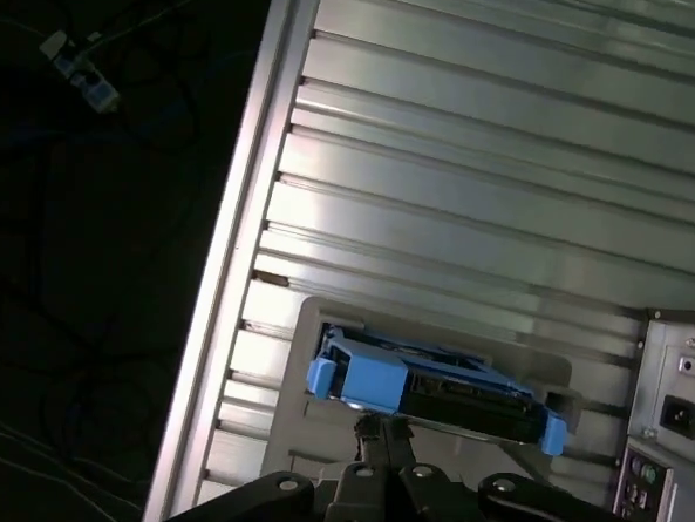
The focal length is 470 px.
**Question:** Going by depth from the camera, is the surface at (601,317) the nearer one relative to the disk located at (442,381)?
A. No B. Yes
**Answer:** A.

**Question:** Am I right that the surface at (95,299) is closer to the camera than the surface at (319,256), or not?
A. No B. Yes
**Answer:** A.

**Question:** distance between the disk located at (442,381) and the surface at (614,265)?
A. 1628 mm B. 862 mm C. 456 mm D. 242 mm
**Answer:** D.

**Question:** Camera-to-surface at (614,265) range?
A. 607 mm B. 995 mm C. 1629 mm D. 371 mm
**Answer:** D.

**Question:** Compared with the surface at (265,151), is the surface at (157,17) farther from the camera?
A. Yes B. No
**Answer:** A.

**Question:** Are the camera and the surface at (174,217) less than 700 mm apart?
A. Yes B. No
**Answer:** B.

